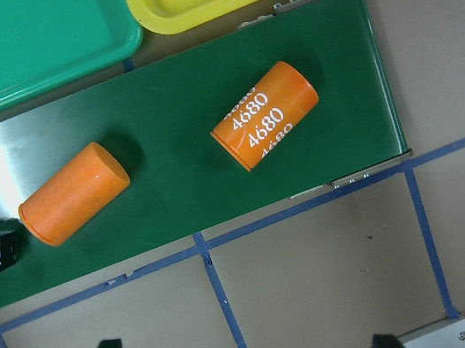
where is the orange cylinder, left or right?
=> Left
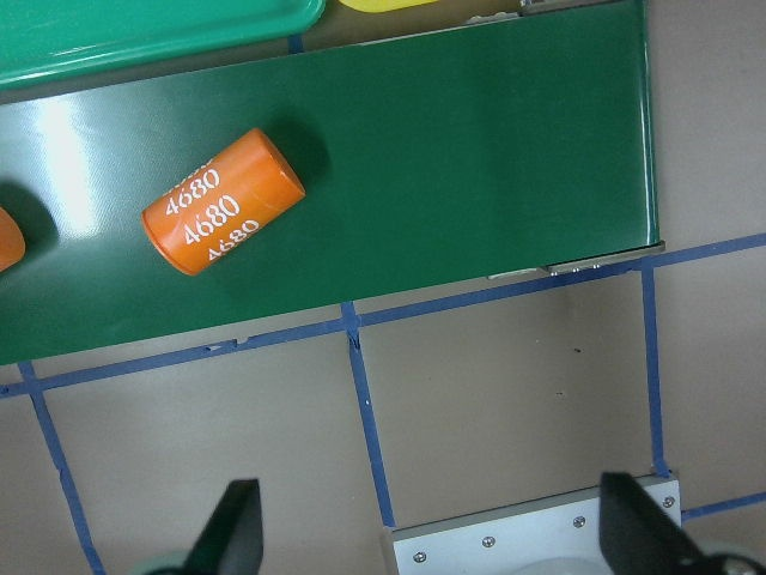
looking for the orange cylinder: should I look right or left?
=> Left
